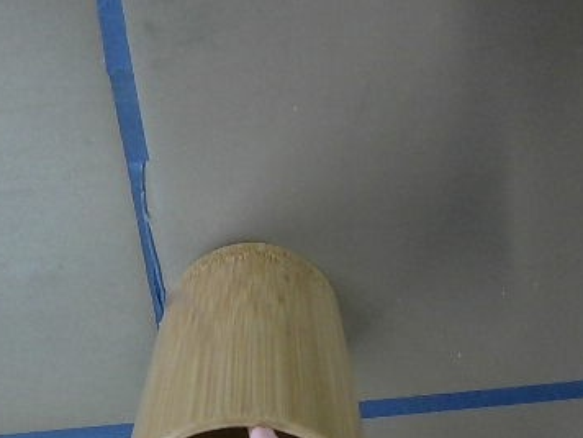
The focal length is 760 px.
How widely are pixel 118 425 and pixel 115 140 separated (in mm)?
147

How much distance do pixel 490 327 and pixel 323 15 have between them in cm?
16.1

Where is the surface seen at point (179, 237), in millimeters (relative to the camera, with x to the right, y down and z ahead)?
(-50, 8, 336)

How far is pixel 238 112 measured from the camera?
316mm

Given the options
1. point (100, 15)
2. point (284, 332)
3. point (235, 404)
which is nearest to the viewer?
point (235, 404)

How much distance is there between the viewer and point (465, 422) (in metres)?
0.376

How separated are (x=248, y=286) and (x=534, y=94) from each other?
140 millimetres

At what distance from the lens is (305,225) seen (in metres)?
0.335

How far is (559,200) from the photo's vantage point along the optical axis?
1.095 feet

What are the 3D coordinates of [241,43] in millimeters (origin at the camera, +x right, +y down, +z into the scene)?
(-20, -70, 305)

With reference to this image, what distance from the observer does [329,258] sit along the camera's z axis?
342 mm

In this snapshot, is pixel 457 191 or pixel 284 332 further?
pixel 457 191

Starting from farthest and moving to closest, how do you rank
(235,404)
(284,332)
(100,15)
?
(100,15), (284,332), (235,404)

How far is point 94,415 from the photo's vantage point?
1.215 feet

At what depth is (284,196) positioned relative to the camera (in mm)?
330

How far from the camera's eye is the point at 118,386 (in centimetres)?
36.4

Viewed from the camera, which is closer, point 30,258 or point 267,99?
point 267,99

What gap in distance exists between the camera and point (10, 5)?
0.296 m

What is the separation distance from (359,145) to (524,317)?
0.113 metres

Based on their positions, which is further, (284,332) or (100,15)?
(100,15)

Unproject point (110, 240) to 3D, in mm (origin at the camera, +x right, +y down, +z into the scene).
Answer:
(-81, 10, 335)

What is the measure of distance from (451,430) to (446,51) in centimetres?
18.4

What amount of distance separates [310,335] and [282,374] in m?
0.033
